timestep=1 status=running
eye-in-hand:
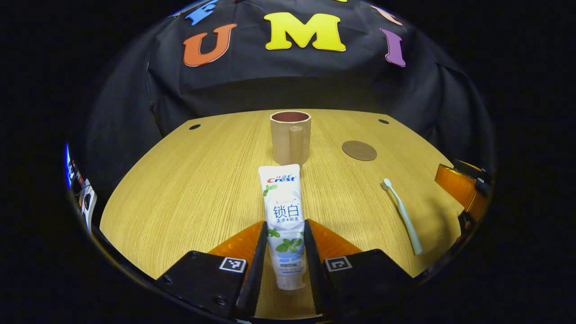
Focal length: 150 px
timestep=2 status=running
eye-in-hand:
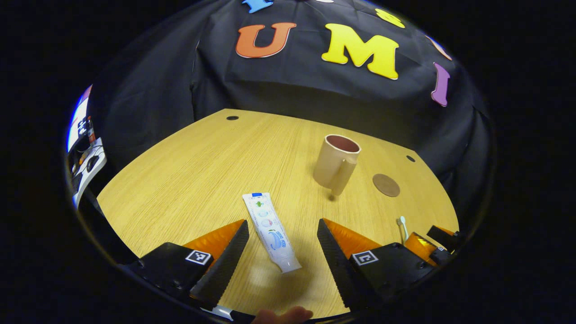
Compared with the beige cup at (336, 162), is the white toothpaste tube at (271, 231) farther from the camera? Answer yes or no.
No.

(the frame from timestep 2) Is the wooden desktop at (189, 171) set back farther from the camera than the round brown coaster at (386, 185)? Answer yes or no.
No.

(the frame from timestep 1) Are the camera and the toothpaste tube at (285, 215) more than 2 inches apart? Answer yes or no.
Yes.

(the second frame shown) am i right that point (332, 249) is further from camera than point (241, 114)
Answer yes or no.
No.

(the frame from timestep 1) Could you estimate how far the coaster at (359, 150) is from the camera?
From the look of it, the coaster at (359, 150) is 12.0 inches from the camera.

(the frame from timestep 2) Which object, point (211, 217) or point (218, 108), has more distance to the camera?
Given point (211, 217) and point (218, 108), the farther one from the lens is point (218, 108).

